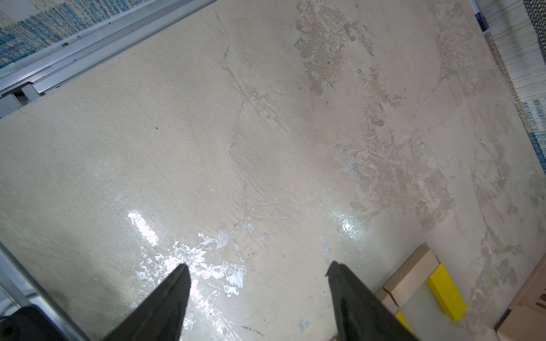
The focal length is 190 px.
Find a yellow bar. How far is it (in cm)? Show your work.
Location: (440, 283)
Edge pixels: (436, 299), (456, 288)
Size in the image = √((456 − 436)² + (299 − 288)²) = 23 px
True size ≈ 3.7 cm
Depth = focal length × true size / size in the image = 190 × 3.7 / 23 = 30.6 cm
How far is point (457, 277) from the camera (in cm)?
31.6
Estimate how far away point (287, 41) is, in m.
0.254
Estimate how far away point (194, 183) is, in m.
0.222
